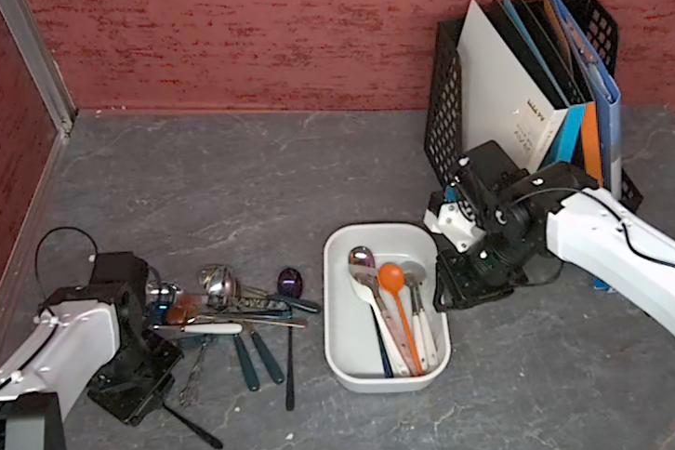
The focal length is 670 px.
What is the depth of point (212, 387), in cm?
91.3
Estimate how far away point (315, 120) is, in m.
1.228
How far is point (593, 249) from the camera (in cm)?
58.9
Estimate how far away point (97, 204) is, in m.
1.103
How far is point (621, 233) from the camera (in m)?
0.571
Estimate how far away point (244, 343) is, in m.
0.945
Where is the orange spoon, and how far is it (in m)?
(390, 277), 0.996 m
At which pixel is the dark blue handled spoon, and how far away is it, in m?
(361, 258), 1.014 m
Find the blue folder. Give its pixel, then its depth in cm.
(609, 98), 84.5 cm
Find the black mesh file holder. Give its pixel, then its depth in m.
(600, 15), 1.017 m
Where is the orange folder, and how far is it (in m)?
(591, 127), 0.874 m
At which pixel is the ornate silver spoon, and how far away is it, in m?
(189, 396), 0.897 m
